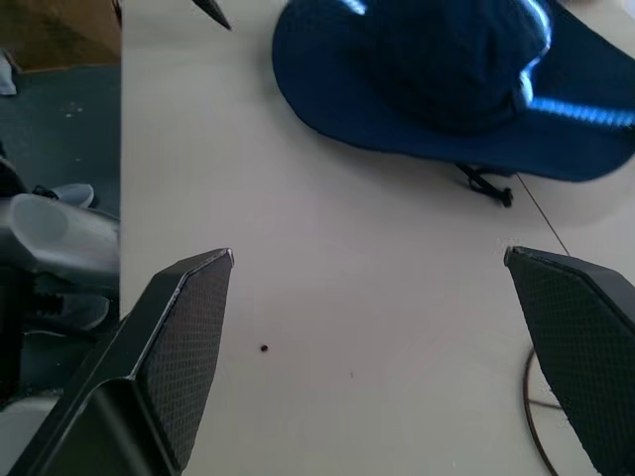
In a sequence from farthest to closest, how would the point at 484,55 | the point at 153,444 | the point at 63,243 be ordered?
the point at 63,243
the point at 484,55
the point at 153,444

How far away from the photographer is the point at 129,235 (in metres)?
0.303

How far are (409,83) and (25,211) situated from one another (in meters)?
0.432

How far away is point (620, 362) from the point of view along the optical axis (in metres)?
0.064

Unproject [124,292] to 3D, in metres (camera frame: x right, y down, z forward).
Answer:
(-0.136, 0.039, 0.281)

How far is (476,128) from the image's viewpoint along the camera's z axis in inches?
13.24

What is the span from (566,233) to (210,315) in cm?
37.8

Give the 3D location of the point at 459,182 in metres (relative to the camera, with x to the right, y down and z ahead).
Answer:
(0.141, -0.052, 0.374)

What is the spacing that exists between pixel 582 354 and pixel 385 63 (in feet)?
1.069

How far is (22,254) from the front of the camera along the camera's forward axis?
1.438ft

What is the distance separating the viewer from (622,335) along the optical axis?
0.208ft

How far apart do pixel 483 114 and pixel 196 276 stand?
32.3 centimetres

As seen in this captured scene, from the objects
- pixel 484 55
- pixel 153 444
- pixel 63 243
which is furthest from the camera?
pixel 63 243

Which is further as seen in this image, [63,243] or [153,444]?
[63,243]

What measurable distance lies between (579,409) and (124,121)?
388 millimetres

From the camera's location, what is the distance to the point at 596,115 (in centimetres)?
34.1

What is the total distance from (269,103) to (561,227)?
30.1cm

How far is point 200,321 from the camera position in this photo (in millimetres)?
79

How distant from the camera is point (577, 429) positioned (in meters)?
0.075

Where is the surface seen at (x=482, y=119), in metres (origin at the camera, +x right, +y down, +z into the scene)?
(0.145, -0.101, 0.332)

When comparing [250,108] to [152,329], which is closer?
[152,329]

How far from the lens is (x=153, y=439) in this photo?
6.2 centimetres

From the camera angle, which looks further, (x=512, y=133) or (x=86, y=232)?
(x=86, y=232)
